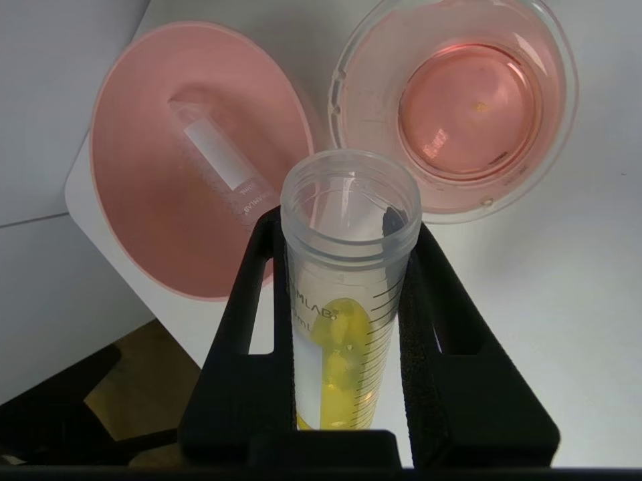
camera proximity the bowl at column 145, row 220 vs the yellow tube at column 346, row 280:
The yellow tube.
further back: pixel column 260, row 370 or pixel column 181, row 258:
Pixel column 181, row 258.
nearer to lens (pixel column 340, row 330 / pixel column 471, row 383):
Pixel column 471, row 383.
